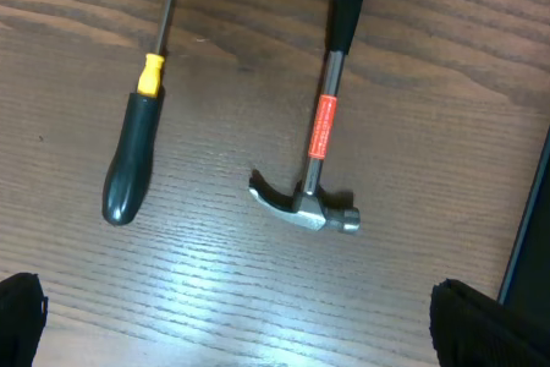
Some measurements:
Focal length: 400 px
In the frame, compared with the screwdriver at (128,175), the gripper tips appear lower.
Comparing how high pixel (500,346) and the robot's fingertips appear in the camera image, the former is lower.
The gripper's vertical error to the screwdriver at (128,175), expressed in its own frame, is 3.5 cm down.
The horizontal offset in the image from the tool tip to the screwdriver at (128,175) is 6.1 cm left.
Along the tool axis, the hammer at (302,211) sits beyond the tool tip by 11.9 cm.
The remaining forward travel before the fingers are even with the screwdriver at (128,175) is 12.6 cm.
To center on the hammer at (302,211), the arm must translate right.
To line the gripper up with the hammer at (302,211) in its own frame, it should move 3.7 cm right and 5.4 cm down.
